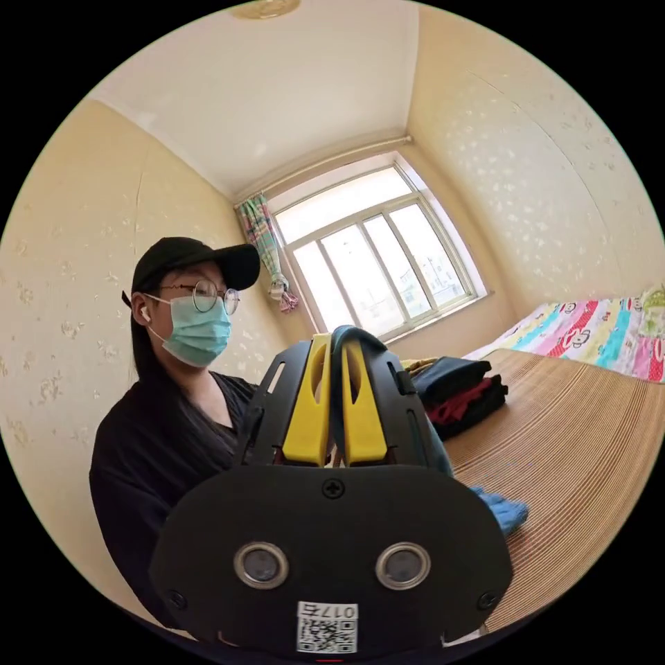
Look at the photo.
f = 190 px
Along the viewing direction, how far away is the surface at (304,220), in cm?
About 219.6 cm
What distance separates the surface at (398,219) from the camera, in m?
About 2.027 m
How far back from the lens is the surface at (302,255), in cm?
About 221.2 cm
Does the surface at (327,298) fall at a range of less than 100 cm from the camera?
No
